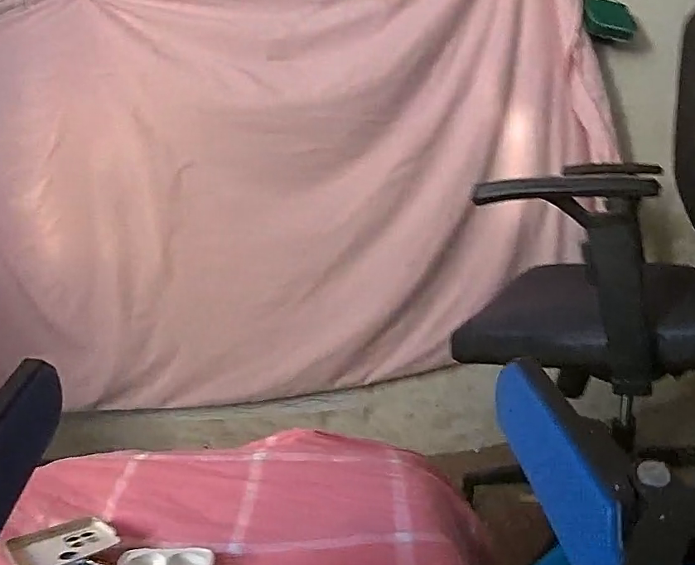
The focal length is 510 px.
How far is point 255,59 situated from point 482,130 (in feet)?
1.85

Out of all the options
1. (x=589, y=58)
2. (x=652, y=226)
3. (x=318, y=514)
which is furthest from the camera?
(x=652, y=226)

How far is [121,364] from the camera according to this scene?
1.22 metres

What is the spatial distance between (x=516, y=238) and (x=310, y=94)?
586mm

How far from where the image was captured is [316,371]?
1.22 metres

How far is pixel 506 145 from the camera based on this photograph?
1119mm

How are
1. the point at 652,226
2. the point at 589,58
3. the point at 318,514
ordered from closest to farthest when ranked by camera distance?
the point at 318,514
the point at 589,58
the point at 652,226

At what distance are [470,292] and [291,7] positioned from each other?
0.81 metres

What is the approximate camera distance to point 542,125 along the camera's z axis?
3.605 ft

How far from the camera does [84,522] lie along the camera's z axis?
0.30m

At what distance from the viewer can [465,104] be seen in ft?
3.66

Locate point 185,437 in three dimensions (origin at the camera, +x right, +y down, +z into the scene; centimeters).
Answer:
(-42.7, 43.3, 129.8)

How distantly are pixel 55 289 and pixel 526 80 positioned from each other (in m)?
1.30

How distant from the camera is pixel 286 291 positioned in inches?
46.88

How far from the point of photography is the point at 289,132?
3.727 ft

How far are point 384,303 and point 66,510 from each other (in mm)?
919

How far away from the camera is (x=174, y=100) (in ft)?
3.70

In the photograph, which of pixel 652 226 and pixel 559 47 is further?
pixel 652 226

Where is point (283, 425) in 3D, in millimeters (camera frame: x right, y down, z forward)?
(-158, 376, 1288)

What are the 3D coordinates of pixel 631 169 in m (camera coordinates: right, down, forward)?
(0.591, -0.209, 0.907)

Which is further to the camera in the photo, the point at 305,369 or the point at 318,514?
the point at 305,369

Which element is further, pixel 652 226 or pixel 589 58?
pixel 652 226

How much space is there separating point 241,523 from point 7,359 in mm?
1221
